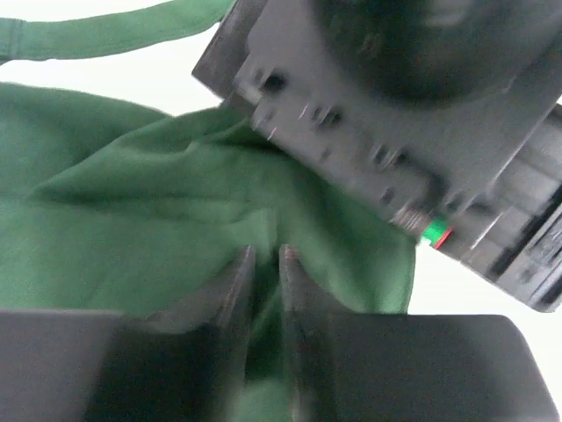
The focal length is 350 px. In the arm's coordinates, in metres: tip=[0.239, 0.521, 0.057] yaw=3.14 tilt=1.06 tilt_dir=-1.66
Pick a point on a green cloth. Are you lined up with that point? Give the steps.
Green cloth: pixel (132, 220)
Going straight down, the gripper lands at: (264, 255)
Offset right in the image ≈ -0.061 m
Offset up in the image ≈ 0.016 m
Image right, in the arm's axes = (cos(yaw), sin(yaw)) = (cos(3.14), sin(3.14)) = (-1.000, 0.002)
Image up, in the arm's axes = (-sin(yaw), cos(yaw)) = (-0.002, -1.000)
Move = offset right * image right + offset up * image up = -0.061 * (-1.000, 0.002) + 0.016 * (-0.002, -1.000) = (0.061, -0.016) m
Target = tip + move = (0.239, 0.521) + (0.061, -0.016) = (0.300, 0.505) m
Length of the move = sqrt(0.061^2 + (-0.016)^2) = 0.063 m
Lined up (within 0.02 m)? 0.063 >= 0.02, so no
